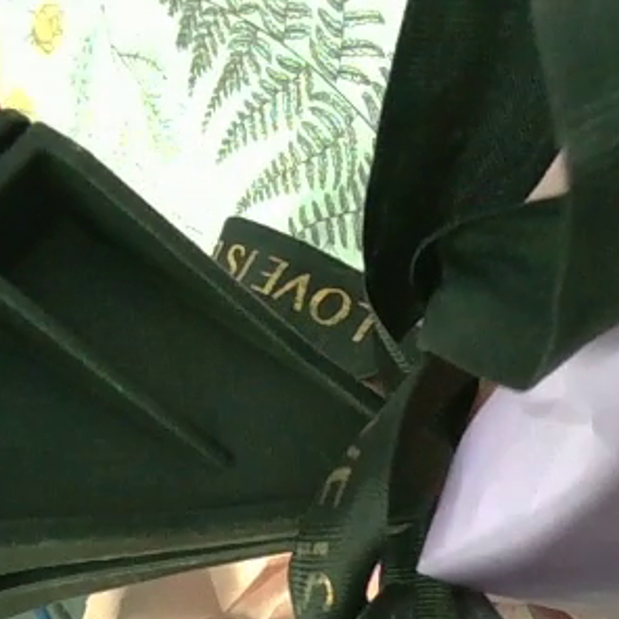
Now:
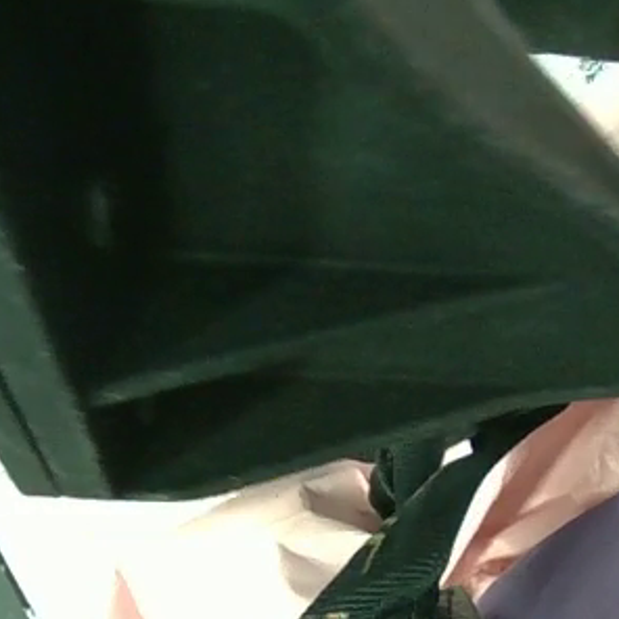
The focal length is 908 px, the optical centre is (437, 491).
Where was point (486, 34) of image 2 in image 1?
moved
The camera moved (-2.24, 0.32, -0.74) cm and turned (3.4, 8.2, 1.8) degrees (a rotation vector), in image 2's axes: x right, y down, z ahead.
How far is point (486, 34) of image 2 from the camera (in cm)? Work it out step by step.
In image 1: it moved, so can't triangulate
Estimated depth ≈ 6.5 cm
